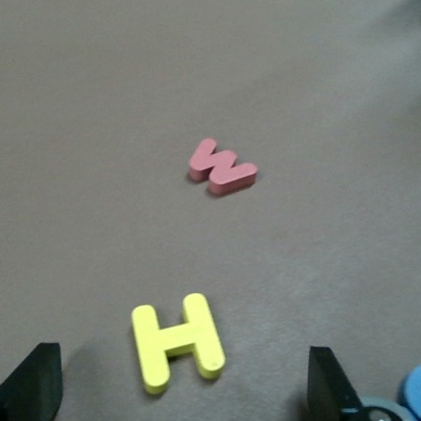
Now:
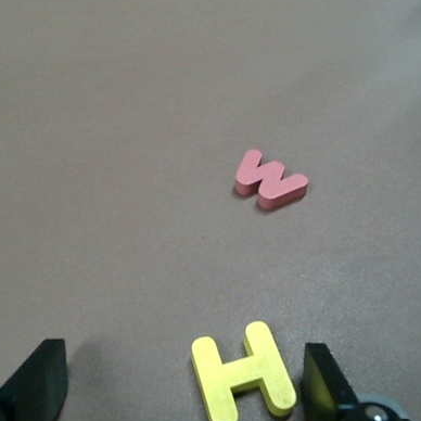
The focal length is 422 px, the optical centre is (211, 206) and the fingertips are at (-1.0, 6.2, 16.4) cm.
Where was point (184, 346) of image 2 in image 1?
[127, 313]
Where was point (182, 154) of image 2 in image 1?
[142, 140]
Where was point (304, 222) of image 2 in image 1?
[250, 208]
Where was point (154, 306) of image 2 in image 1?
[102, 277]
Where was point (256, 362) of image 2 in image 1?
[191, 329]
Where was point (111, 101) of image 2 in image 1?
[80, 87]
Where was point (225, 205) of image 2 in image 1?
[177, 189]
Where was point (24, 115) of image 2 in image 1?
out of view
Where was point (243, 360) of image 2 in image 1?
[179, 327]
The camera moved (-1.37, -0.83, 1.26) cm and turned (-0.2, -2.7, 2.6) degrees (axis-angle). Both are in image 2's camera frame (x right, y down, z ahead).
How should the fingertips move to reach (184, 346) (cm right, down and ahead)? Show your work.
Match in image 1: (127, 313)
Lens distortion: small
Corrected for the turn = (127, 313) rotated by (0.2, 2.7, -2.6) degrees = (152, 314)
Disparity in x = 152 - 184 = -32 px
Pixels from centre = 152 - 211 = -59 px
Depth = (focal length * move right - pixels from centre * move ahead) / disparity = (422 * (-1.37) - (-59) * 1.26) / (-32) = (-578.14 - (-74.34)) / (-32) = -503.8 / (-32) = 15.7 cm
Right of the camera = (x - centre x) * depth / focal length = (184 - 211) * 15.7 / 422 = -1.0 cm
Down from the camera = (y - centre y) * depth / focal length = (346 - 206) * 15.7 / 422 = 5.2 cm
From the fingertips = (right, down, depth) - fingertips = (-1.0, 5.2, 15.7) - (-1.0, 6.2, 16.4) = (0.0, -1.0, -0.7) cm
Between the fingers? maybe
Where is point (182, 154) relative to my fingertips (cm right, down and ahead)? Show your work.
Match in image 1: (142, 140)
Lens distortion: small
Corrected for the turn = (142, 140) rotated by (0.2, 2.7, -2.6) degrees = (159, 142)
Disparity in x = 159 - 182 = -23 px
Pixels from centre = 159 - 211 = -52 px
Depth = (focal length * move right - pixels from centre * move ahead) / disparity = (422 * (-1.37) - (-52) * 1.26) / (-23) = (-578.14 - (-65.52)) / (-23) = -512.62 / (-23) = 22.3 cm
Right of the camera = (x - centre x) * depth / focal length = (182 - 211) * 22.3 / 422 = -1.5 cm
Down from the camera = (y - centre y) * depth / focal length = (154 - 206) * 22.3 / 422 = -2.7 cm
From the fingertips = (right, down, depth) - fingertips = (-1.5, -2.7, 22.3) - (-1.0, 6.2, 16.4) = (-0.5, -8.9, 5.9) cm
Between the fingers? no
